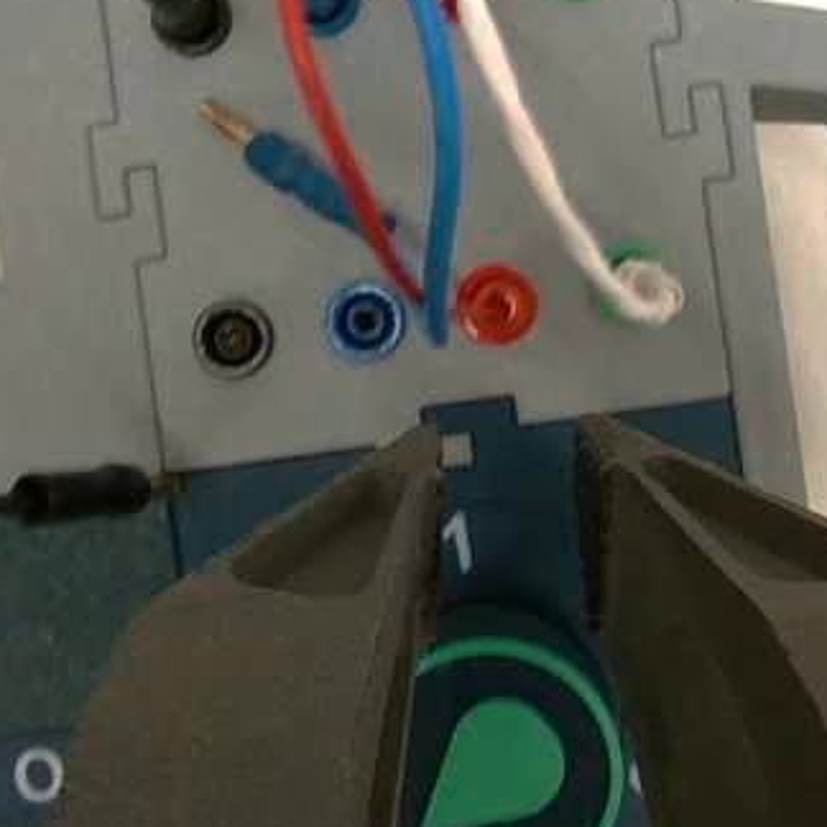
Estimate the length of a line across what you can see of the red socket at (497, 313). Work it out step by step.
Physical size ≈ 1.4 cm
Edge pixels: (497, 264), (497, 345)
Size in the image = 345 − 264 = 81 px
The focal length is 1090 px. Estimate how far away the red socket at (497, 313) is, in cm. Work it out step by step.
Distance from the camera = focal length × physical size / size in the image = 1090 × 1.4 / 81 = 18.8 cm
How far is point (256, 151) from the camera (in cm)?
17.7
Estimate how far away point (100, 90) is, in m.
0.189
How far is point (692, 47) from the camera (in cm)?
18.5
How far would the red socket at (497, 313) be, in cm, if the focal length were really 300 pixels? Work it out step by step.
Distance from the camera = focal length × physical size / size in the image = 300 × 1.4 / 81 = 5.2 cm
